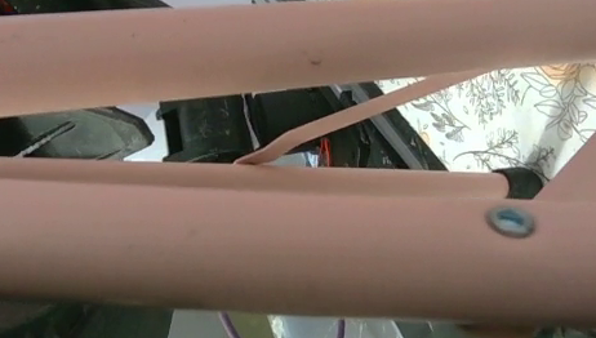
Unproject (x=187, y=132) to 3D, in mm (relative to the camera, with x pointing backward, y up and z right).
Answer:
(-484, 32, -96)

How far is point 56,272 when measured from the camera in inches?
2.82

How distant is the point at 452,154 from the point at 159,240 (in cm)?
29.3

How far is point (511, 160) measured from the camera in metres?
0.288

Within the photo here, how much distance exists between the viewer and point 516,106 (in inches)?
10.91

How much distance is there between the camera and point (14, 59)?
91 millimetres

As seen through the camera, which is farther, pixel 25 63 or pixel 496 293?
pixel 25 63

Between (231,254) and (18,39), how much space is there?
54 mm

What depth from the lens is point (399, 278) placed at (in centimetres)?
7.0

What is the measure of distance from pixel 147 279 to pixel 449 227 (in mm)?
39

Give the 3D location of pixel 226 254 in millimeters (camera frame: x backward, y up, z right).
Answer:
(-71, -11, -9)

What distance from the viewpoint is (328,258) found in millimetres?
70

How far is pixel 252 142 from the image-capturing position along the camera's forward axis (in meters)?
0.487

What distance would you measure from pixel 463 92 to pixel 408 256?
0.268 m

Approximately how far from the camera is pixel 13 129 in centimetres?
25.8

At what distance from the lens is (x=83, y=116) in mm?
241

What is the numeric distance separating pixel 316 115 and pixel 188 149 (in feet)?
0.403

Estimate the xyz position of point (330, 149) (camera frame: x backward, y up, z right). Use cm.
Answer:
(-53.0, 1.9, 3.1)

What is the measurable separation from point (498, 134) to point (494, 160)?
0.050 ft
